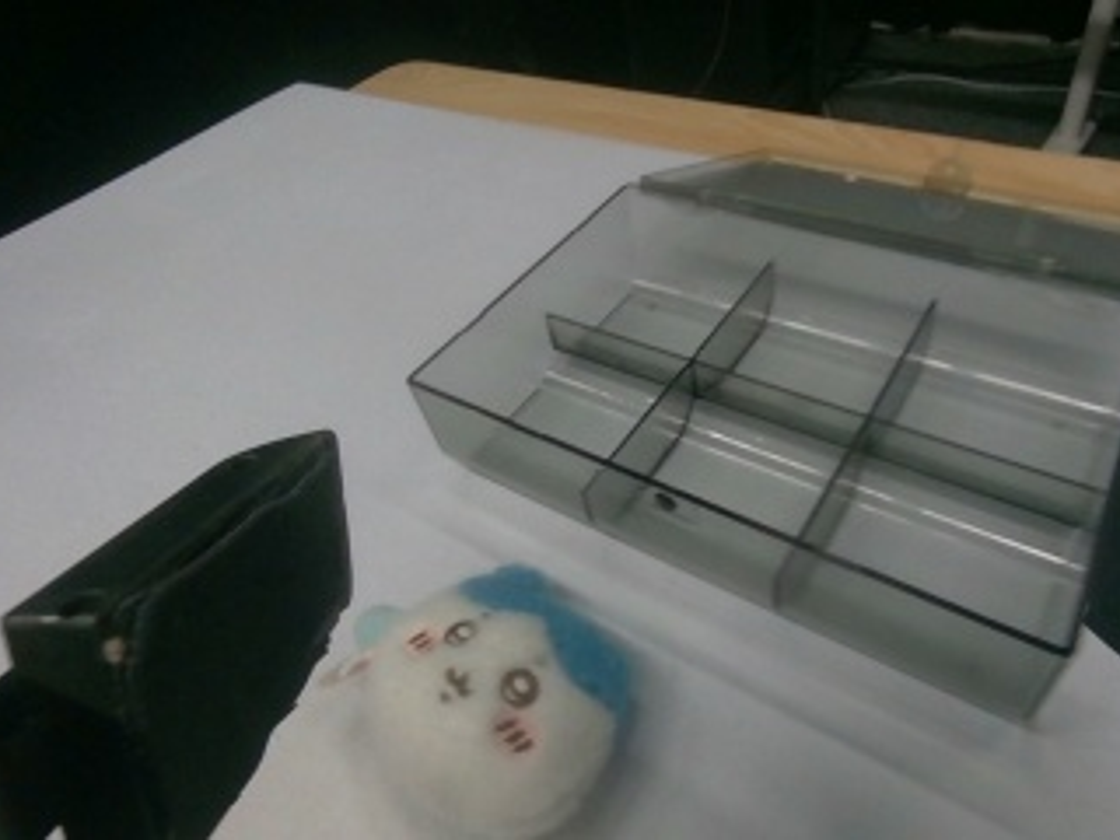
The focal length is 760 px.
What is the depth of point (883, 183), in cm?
35.3
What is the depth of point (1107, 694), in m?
0.182
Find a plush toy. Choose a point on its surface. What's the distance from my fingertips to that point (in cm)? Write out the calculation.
Where the fingertips would meet: at (699, 463), depth ≈ 11.2 cm
Plush toy: at (488, 673), depth ≈ 16.9 cm
Ahead = object depth - fingertip depth = 16.9 - 11.2 = 5.7 cm
Right of the fingertips ≈ -4.2 cm
Down from the fingertips ≈ 5.0 cm
Straight-line distance = √(ahead² + right² + down²) = √(5.7² + (-4.2)² + 5.0²) = 8.7 cm
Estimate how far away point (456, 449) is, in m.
0.243
